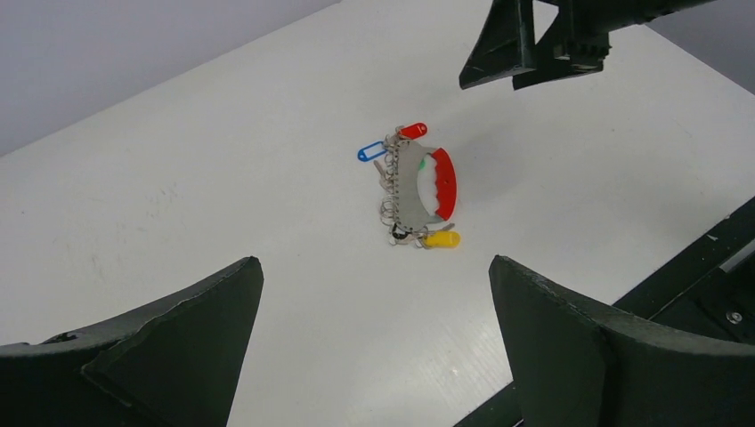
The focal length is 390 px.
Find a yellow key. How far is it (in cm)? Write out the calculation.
Position in the image: (444, 239)
Edges: (424, 239), (459, 239)
Size in pixels = 459 - 424 = 35 px
True size: about 4.6 cm
Distance = focal length * true size / size in pixels = 390 * 4.6 / 35 = 51.3 cm
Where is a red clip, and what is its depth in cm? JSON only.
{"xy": [415, 131], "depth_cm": 59.0}
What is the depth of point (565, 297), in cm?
10.0
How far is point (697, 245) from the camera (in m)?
0.477
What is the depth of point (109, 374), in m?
0.065
